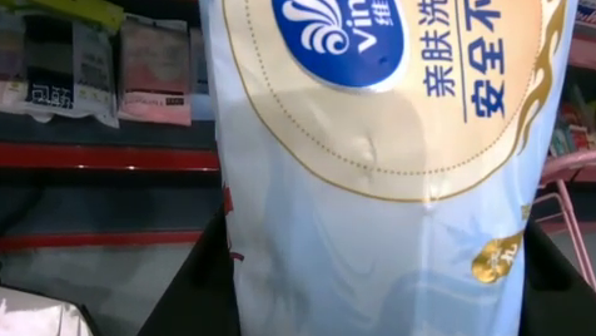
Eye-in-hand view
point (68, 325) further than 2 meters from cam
No

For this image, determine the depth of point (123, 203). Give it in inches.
It's about 41.4 inches away.

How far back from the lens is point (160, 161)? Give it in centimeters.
73.2 centimeters, roughly.

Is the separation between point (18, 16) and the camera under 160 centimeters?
Yes

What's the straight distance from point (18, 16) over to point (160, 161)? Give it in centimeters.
They're about 31.4 centimeters apart.

